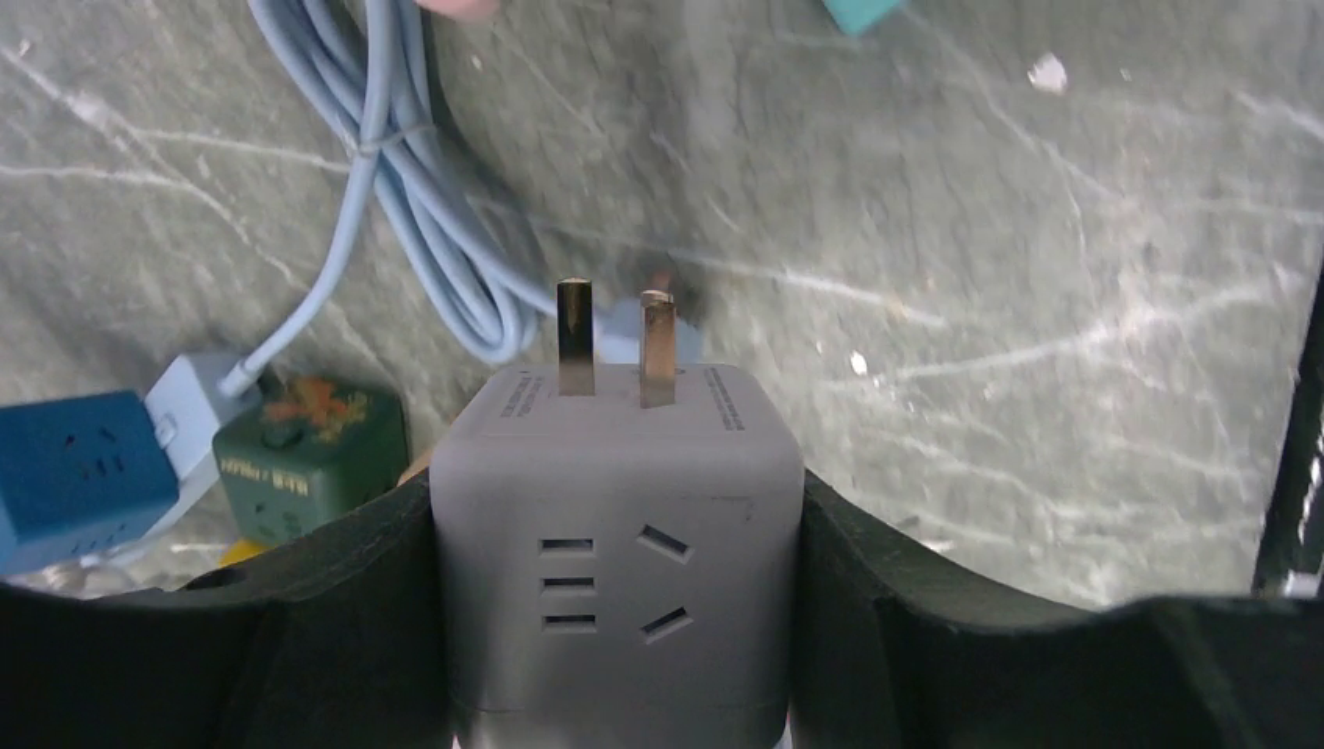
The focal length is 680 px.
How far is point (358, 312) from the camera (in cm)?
29.2
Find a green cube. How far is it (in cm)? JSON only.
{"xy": [309, 451], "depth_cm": 26.6}
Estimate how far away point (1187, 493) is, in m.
0.24
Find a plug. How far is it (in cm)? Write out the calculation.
Location: (619, 492)
Edges: (433, 514), (800, 514)
Apparent size = 800 - 433 = 367 px
Physical size ~ 5.5 cm
Distance = focal length * physical size / apparent size = 680 * 5.5 / 367 = 10.2 cm
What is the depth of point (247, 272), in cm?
29.7
